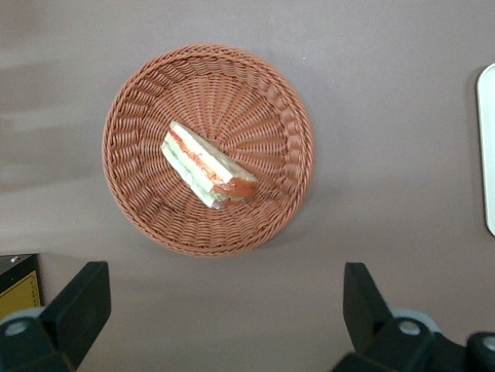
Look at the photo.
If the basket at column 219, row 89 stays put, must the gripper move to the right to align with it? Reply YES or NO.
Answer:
NO
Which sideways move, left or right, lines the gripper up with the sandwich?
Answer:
left
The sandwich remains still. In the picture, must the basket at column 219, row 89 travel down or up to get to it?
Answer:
down
